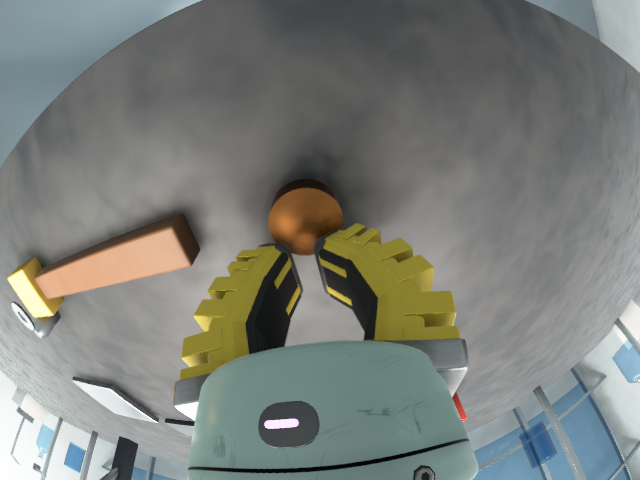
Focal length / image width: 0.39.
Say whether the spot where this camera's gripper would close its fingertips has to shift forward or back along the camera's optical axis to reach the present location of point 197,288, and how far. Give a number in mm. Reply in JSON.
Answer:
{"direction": "forward", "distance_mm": 34}

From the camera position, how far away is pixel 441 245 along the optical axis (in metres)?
0.151

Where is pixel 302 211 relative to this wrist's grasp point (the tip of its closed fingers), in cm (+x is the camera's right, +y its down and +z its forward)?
(-0.3, -2.9, -1.0)

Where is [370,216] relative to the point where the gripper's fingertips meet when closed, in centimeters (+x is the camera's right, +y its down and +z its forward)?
(3.3, -2.9, 1.8)

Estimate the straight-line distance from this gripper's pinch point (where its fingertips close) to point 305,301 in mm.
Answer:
53

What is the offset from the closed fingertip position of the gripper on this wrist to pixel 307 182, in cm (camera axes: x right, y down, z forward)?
(-0.1, -4.4, -0.1)

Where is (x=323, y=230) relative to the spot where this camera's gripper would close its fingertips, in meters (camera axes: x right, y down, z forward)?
(0.007, -0.021, -0.005)

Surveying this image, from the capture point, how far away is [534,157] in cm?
12.2

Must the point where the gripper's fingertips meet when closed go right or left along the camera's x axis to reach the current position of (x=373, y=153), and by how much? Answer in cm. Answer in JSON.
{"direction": "right", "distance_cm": 3.2}

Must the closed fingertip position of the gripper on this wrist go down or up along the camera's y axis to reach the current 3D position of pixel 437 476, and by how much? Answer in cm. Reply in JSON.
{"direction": "down", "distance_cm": 1.9}

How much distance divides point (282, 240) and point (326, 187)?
3.4cm

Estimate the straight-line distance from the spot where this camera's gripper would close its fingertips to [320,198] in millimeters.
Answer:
36

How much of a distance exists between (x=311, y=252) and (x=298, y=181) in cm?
3.6

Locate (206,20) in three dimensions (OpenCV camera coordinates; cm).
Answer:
(-5.3, -10.3, 7.5)

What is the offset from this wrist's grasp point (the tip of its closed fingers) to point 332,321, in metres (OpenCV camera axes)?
(0.014, 0.044, 0.059)

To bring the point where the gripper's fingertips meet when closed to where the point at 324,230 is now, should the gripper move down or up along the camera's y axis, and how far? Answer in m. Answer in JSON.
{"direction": "up", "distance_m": 0.021}

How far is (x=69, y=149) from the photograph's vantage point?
0.299 feet

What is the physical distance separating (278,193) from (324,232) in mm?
30

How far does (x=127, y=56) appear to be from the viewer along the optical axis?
0.246 ft

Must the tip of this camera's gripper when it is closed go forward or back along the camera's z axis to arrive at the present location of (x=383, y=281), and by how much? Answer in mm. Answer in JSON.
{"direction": "back", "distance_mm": 38}
